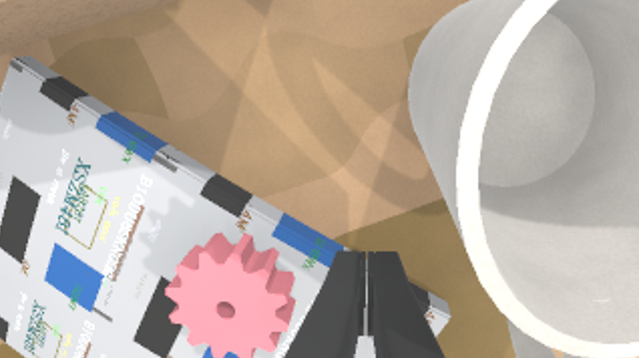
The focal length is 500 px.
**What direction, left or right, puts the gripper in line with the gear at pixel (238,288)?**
left

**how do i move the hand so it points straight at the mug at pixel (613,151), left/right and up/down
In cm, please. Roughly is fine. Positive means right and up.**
[7, 4]

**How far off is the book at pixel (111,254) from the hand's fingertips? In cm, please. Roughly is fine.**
9

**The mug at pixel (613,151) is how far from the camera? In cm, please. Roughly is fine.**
13

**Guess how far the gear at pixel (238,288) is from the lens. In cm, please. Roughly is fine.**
15

